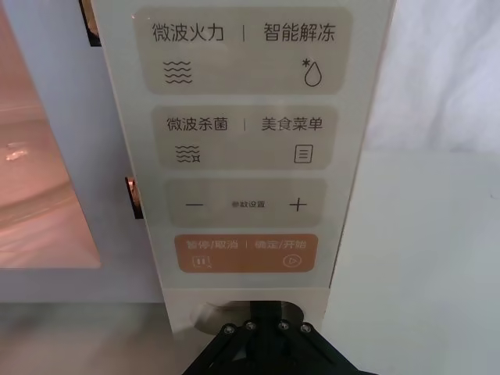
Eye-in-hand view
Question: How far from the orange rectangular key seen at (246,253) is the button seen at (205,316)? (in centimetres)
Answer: 5.1

